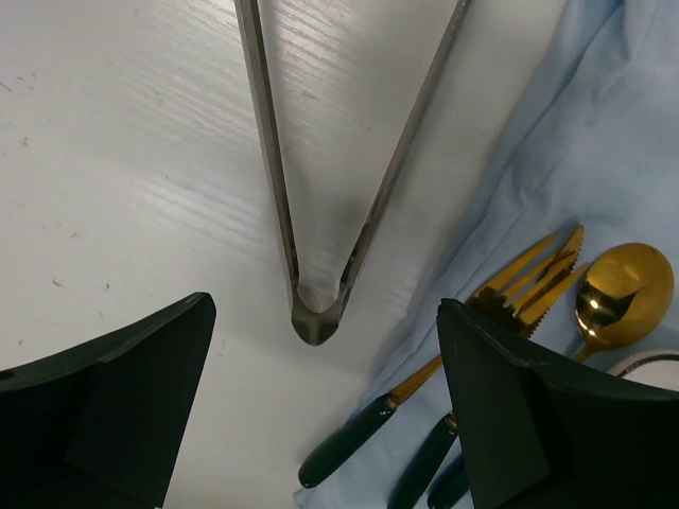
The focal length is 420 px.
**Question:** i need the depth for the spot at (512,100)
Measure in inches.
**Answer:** Roughly 6.1 in from the viewpoint.

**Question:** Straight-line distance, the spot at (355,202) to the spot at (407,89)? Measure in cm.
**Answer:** approx 4.8 cm

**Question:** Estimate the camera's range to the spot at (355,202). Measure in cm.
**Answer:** Depth: 17.5 cm.

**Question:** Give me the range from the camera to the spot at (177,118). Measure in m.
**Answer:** The camera is 0.165 m from the spot at (177,118).

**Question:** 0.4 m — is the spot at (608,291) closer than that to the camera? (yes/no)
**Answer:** Yes

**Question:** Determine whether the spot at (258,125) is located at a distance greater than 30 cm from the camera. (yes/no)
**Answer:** No

